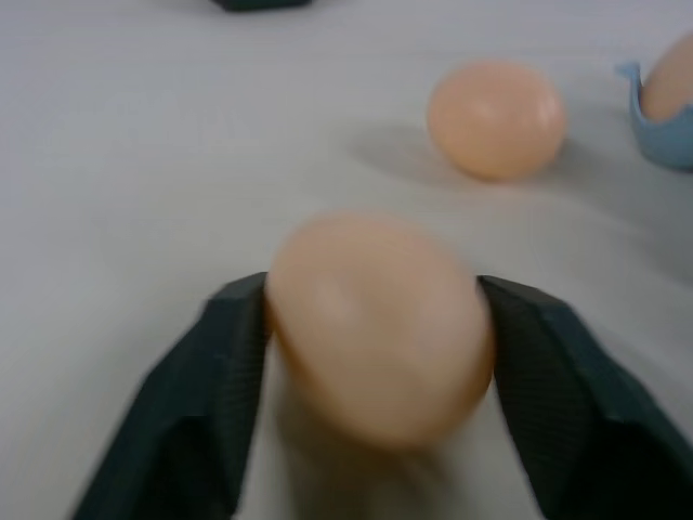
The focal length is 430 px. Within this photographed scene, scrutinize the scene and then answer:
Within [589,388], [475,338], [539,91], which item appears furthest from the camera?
[539,91]

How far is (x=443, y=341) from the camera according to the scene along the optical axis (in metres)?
0.08

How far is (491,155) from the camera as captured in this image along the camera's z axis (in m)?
0.15

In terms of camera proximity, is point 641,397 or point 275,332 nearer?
point 641,397

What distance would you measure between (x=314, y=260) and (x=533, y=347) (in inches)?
1.73

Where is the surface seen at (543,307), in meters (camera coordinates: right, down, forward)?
(0.035, 0.008, 0.076)

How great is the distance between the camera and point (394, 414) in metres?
0.08

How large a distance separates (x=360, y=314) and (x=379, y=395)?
0.01 metres

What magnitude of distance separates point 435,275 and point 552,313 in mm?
22

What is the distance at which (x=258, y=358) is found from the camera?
0.08 meters

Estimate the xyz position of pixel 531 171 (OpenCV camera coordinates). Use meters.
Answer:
(0.070, -0.034, 0.159)

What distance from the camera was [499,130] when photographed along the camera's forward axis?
0.492ft

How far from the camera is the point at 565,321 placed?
0.238ft

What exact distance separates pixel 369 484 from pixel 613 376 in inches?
1.88

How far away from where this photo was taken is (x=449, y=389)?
78 mm

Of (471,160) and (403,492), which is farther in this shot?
(471,160)

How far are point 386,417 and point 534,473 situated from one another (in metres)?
0.03

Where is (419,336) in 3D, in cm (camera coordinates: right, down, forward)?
(1.4, 1.4, 7.9)

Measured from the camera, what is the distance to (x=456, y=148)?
0.16 metres

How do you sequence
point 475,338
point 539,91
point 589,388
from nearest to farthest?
point 589,388 < point 475,338 < point 539,91

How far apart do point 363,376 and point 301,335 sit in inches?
0.57

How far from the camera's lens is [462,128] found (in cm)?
15.6

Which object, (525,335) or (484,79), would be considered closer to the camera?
(525,335)
